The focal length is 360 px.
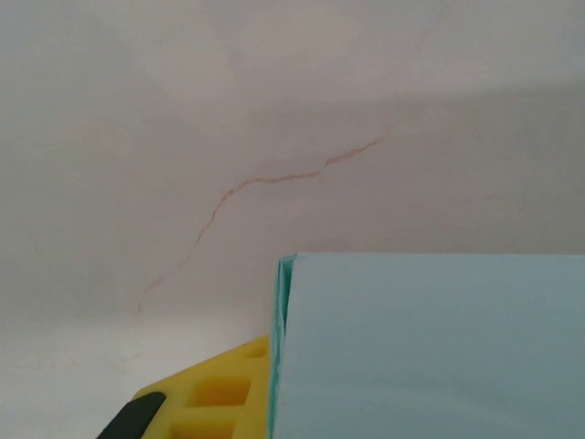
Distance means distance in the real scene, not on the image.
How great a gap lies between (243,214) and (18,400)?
0.405ft

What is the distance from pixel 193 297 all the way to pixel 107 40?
0.129m

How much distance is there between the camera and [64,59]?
0.170 metres

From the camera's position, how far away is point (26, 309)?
0.511 ft

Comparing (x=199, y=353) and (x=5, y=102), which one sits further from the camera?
(x=5, y=102)

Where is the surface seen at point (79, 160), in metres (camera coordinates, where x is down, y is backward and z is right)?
(-0.027, -0.163, -0.098)

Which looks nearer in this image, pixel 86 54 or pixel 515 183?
pixel 515 183

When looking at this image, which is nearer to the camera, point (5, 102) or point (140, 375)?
point (140, 375)

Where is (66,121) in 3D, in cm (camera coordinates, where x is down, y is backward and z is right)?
(-4.6, -16.6, -10.6)

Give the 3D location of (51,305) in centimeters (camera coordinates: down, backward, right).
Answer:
(3.8, -15.5, -10.5)

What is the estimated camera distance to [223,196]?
0.514 ft

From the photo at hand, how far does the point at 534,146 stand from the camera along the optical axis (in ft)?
0.495

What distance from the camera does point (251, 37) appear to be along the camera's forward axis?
165 mm

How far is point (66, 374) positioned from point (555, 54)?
252 millimetres

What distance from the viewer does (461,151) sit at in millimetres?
153

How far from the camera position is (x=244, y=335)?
0.149 meters

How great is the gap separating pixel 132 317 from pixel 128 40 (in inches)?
5.05

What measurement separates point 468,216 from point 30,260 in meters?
0.191

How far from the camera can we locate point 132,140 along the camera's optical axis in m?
0.163

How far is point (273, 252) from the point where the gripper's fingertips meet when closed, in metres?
0.063

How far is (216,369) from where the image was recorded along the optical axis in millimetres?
72

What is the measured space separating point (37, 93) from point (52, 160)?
3.4cm

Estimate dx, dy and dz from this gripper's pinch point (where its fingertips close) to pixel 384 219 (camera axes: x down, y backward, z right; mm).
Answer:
(-34, -58, 37)

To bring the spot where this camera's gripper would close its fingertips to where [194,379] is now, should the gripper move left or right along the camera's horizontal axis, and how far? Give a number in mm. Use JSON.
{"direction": "left", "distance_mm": 21}

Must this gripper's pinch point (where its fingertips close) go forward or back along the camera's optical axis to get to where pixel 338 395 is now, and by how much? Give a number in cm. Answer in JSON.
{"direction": "back", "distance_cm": 3.3}
